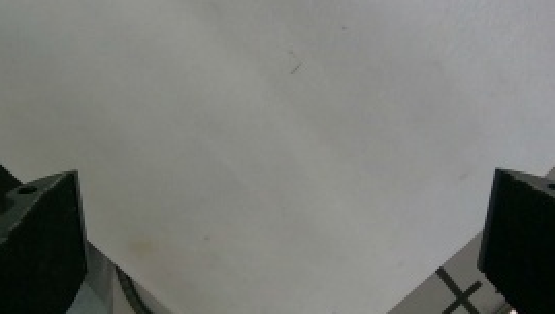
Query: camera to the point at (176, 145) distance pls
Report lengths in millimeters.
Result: 160
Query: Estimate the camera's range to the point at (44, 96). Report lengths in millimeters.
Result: 147
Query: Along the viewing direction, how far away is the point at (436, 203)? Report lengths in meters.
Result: 0.184
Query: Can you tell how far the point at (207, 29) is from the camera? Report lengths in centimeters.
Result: 15.5
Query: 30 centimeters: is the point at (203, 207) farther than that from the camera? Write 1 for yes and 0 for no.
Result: 0
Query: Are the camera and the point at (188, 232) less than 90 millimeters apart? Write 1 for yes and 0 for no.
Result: 0
